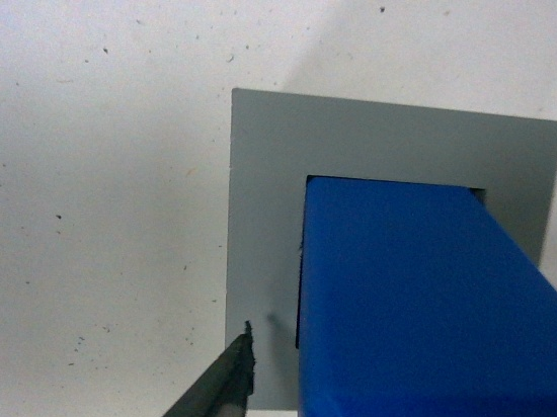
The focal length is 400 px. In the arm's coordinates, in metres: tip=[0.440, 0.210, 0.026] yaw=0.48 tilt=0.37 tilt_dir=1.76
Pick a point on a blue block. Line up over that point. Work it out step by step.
Blue block: pixel (451, 371)
Going straight down, the gripper lands at: (356, 338)
Error right in the picture ≈ 0.005 m
Error up in the picture ≈ 0.013 m (measured parallel to the ground, though from here the point appears below the landing spot)
Picture right, in the arm's axes = (cos(yaw), sin(yaw)) = (cos(0.48), sin(0.48)) = (0.887, 0.462)
Picture up, in the arm's axes = (-sin(yaw), cos(yaw)) = (-0.462, 0.887)
Move = error right × picture right + error up × picture up = 0.005 × (0.887, 0.462) + 0.013 × (-0.462, 0.887) = (-0.002, 0.014) m
Target = tip + move = (0.440, 0.210) + (-0.002, 0.014) = (0.438, 0.224) m
Distance to move = √((-0.002)² + 0.014²) = 0.014 m
Lined up to begin with (within 0.02 m)? 0.014 < 0.02, so yes
